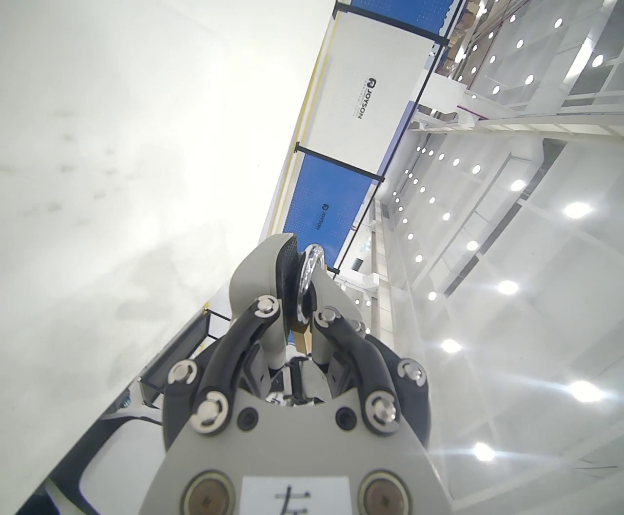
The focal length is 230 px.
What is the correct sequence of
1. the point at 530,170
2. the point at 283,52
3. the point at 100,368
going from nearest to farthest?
the point at 100,368, the point at 283,52, the point at 530,170

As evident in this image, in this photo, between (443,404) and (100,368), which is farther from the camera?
(443,404)

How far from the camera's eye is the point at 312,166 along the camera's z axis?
2.816 metres

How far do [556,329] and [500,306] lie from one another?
82.0 centimetres

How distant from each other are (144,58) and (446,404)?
5107 mm

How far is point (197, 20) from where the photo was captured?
161mm

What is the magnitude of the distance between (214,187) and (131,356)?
0.248 meters

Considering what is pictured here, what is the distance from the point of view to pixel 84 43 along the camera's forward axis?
10.5cm

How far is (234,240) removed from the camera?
478 millimetres

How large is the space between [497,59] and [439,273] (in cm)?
496.4

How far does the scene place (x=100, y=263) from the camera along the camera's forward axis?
185 millimetres

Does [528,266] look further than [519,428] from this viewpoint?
Yes

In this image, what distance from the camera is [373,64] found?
218.6 cm

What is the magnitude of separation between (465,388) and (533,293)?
1.789m

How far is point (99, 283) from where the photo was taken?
193 millimetres

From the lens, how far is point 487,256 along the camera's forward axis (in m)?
4.059

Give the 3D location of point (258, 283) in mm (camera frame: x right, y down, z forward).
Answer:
(-21, 11, 107)

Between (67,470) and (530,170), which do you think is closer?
(67,470)

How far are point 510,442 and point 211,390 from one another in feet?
15.326

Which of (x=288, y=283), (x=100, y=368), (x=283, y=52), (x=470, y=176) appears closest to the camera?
(x=288, y=283)

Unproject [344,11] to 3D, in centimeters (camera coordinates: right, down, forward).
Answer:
(38.4, -232.2, 204.4)

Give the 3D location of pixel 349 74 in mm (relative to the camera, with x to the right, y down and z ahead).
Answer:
(462, -1862, 2288)

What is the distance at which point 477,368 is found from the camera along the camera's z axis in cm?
354.0
